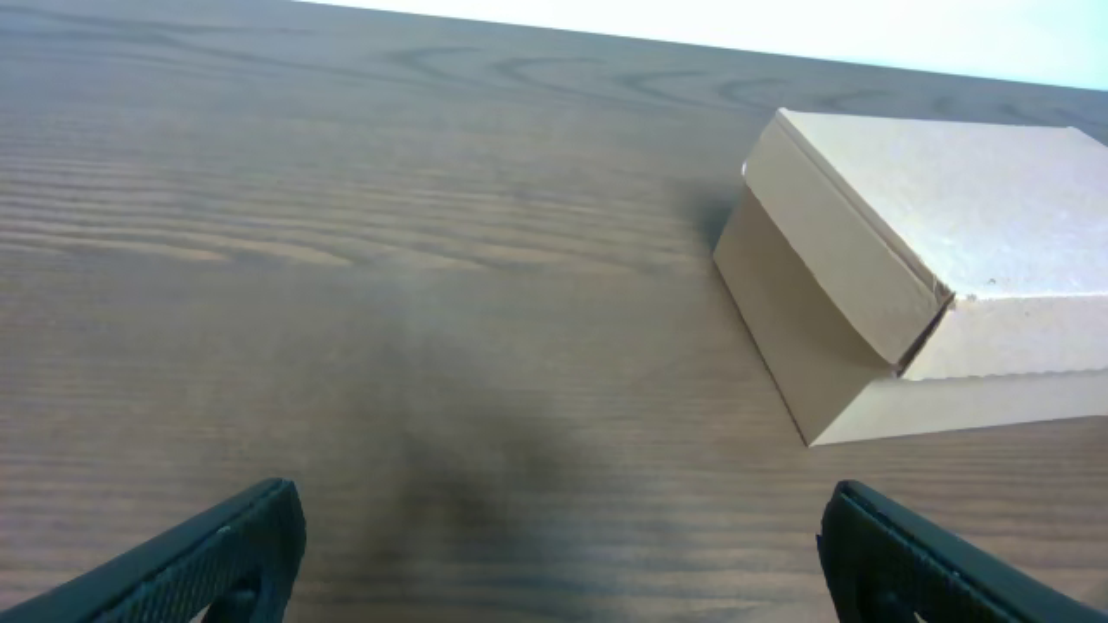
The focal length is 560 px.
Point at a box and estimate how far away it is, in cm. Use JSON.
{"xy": [913, 248], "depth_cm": 20.2}
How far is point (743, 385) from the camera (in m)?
0.286
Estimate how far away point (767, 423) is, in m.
0.272
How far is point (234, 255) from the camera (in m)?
0.296
